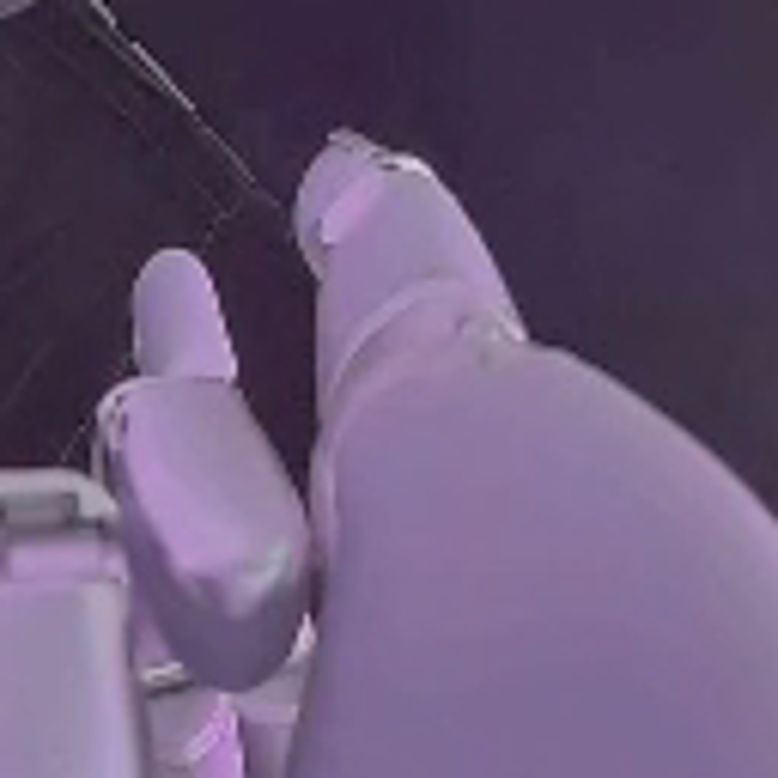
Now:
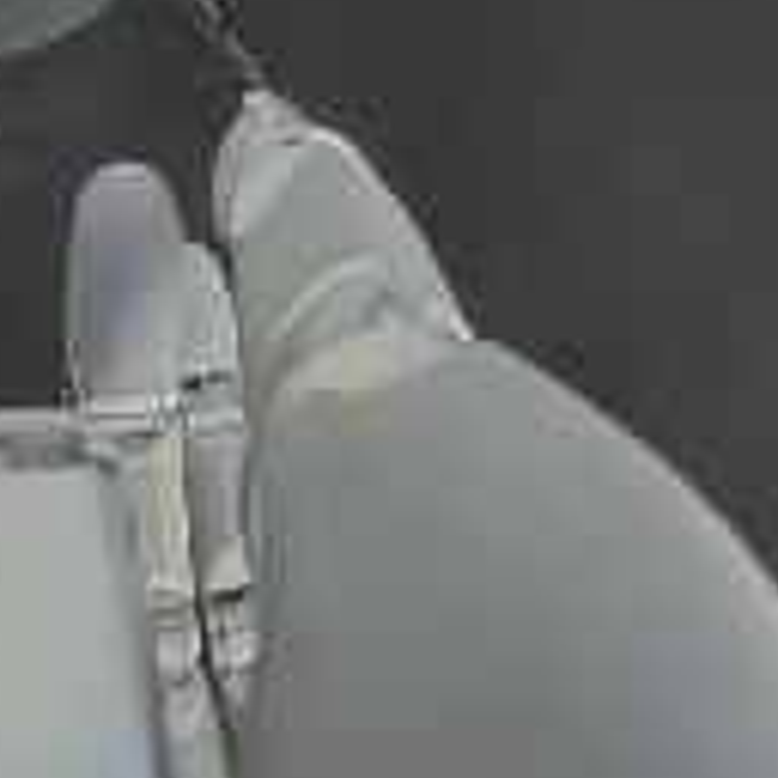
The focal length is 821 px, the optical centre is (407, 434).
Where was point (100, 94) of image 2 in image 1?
[5, 127]
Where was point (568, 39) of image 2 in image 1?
out of view
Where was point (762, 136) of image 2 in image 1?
[690, 47]
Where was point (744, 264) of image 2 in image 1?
[685, 181]
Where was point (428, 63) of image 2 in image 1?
[337, 30]
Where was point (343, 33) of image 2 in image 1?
[246, 14]
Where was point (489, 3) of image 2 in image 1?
out of view
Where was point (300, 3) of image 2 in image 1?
out of view
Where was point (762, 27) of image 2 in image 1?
out of view
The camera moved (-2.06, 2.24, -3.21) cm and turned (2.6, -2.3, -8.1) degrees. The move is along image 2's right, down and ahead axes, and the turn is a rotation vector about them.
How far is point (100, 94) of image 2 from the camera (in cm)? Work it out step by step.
In image 1: (5, 127)
Lens distortion: too large to triangulate
Depth ≈ 86.7 cm
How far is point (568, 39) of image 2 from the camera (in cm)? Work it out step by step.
In image 1: out of view, so can't triangulate
Depth ≈ 100.6 cm
